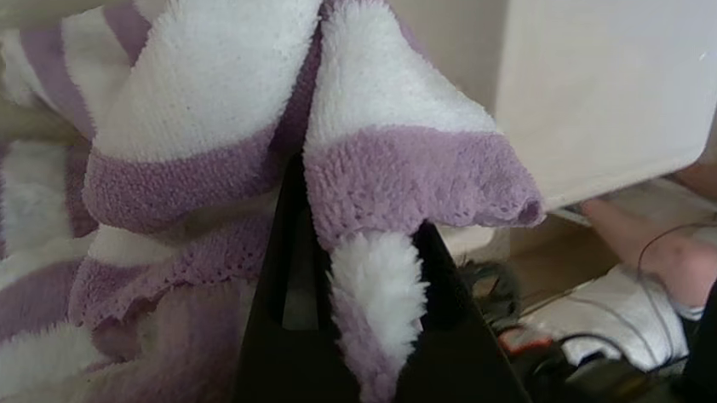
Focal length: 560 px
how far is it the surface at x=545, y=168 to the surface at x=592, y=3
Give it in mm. about 136 mm
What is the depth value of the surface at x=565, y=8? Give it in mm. about 444 mm
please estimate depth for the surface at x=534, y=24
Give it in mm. about 430 mm
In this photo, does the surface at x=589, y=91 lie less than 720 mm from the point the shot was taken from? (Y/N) Y
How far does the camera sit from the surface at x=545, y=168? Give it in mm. about 492 mm
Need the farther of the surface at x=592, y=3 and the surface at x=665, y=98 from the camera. the surface at x=665, y=98
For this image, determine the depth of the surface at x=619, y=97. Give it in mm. about 523 mm
